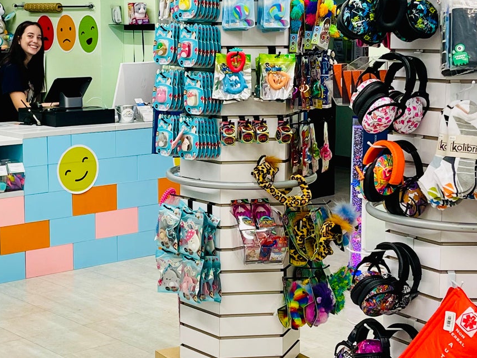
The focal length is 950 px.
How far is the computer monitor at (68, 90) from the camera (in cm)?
646.1
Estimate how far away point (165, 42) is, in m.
3.564
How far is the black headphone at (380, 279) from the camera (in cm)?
289.5
